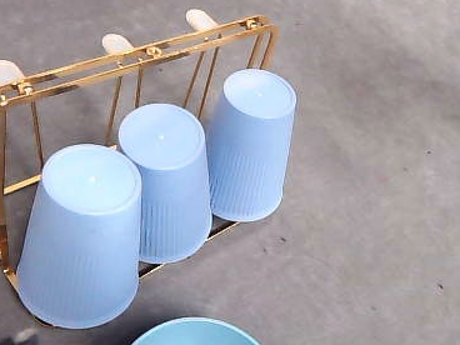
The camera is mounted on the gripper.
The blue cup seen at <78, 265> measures 2.7 in across.
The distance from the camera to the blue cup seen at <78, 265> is 13.8 in.
